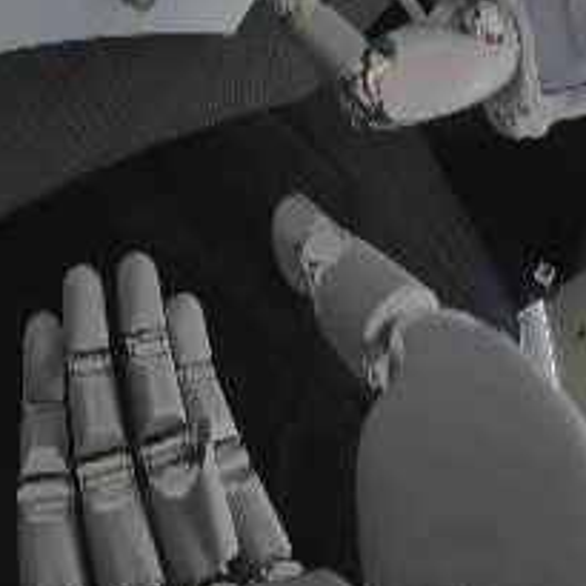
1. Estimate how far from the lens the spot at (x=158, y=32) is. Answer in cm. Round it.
26 cm or so.
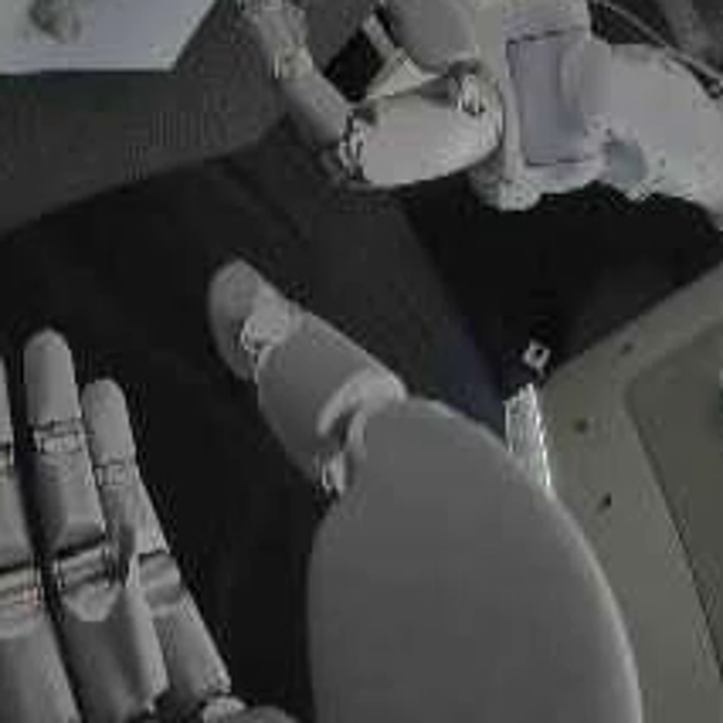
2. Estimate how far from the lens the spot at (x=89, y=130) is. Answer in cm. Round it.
29 cm or so.
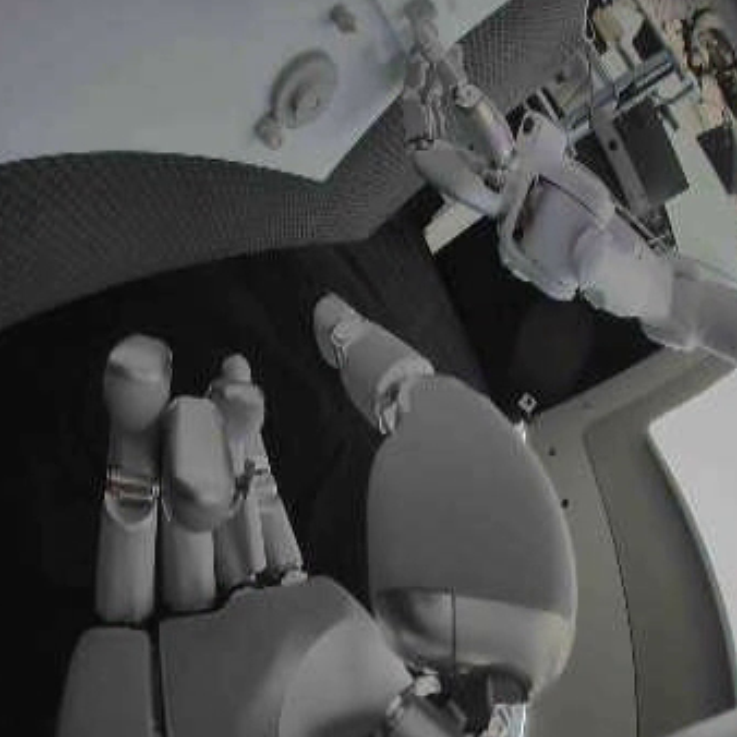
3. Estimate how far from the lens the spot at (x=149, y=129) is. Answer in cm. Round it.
13 cm or so.
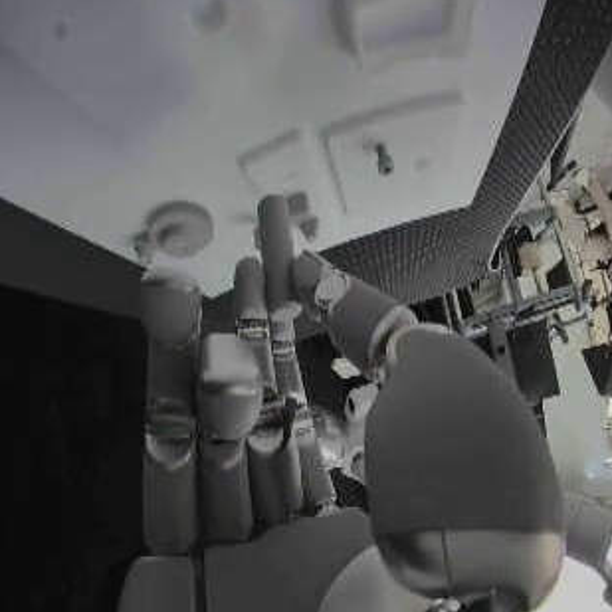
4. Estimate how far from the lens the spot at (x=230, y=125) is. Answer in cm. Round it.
17 cm or so.
